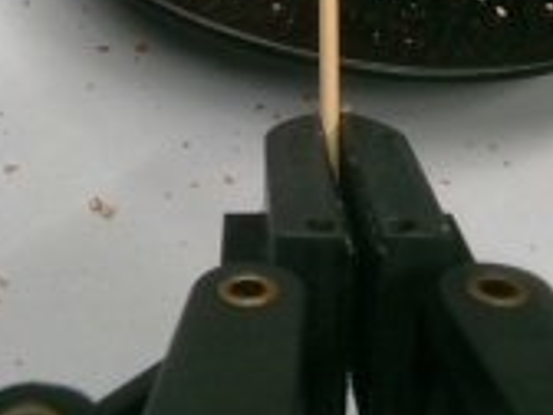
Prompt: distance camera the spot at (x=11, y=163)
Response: I'd say 6.0 inches.

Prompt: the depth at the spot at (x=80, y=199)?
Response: The spot at (x=80, y=199) sits about 6.0 inches away.

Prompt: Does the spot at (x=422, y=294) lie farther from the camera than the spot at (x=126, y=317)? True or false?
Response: false

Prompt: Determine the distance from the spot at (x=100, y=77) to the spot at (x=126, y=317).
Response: Around 2.4 inches.

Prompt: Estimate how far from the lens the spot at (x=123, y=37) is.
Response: Maybe 6.9 inches.

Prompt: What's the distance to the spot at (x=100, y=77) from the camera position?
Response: It's about 6.6 inches away.

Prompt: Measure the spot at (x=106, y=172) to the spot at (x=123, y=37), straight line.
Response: approx 1.6 inches

